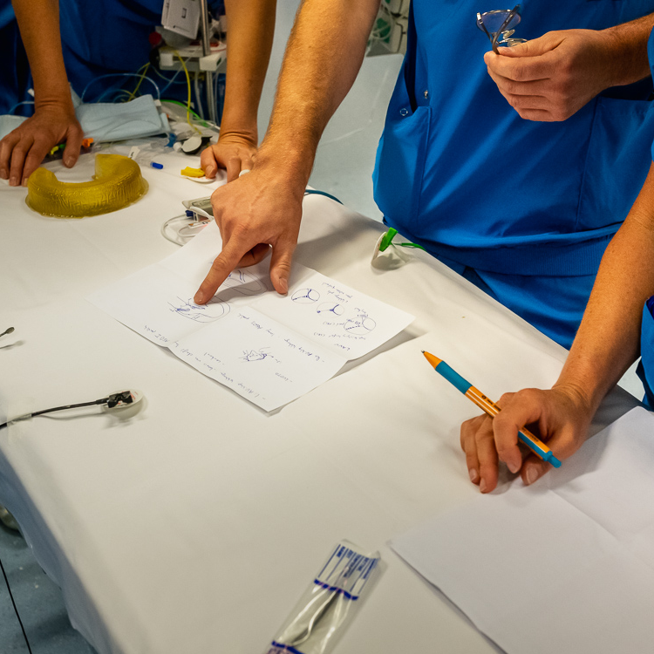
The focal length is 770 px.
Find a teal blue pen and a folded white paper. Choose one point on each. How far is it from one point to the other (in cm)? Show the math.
Teal blue pen: pixel (489, 407), depth ≈ 60.2 cm
Folded white paper: pixel (252, 323), depth ≈ 71.1 cm
Offset in the image plane ≈ 20.3 cm
Depth offset = 71.1 - 60.2 = 10.9 cm
Distance = √(offset in the image plane² + depth offset²) = √(20.3² + 10.9²) = 23.0 cm
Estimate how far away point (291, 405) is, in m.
0.632
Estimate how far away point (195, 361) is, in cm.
66.4
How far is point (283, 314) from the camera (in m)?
0.726
